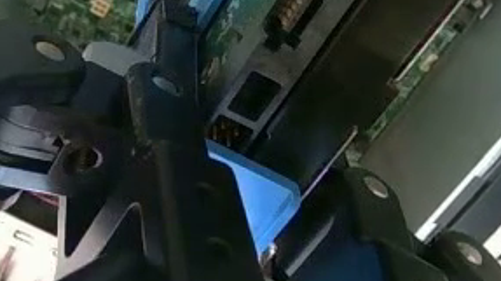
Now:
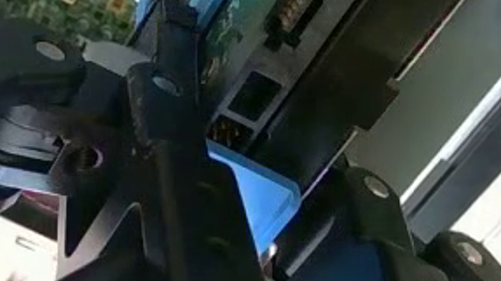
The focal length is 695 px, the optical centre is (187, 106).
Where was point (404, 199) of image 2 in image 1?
[437, 215]
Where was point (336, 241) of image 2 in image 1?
on the gripper
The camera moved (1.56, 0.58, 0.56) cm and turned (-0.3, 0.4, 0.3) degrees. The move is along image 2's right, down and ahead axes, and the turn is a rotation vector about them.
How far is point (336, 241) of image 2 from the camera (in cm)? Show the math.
Same point in image 1: it moves with the camera, so can't triangulate
Estimated depth ≈ 12.1 cm
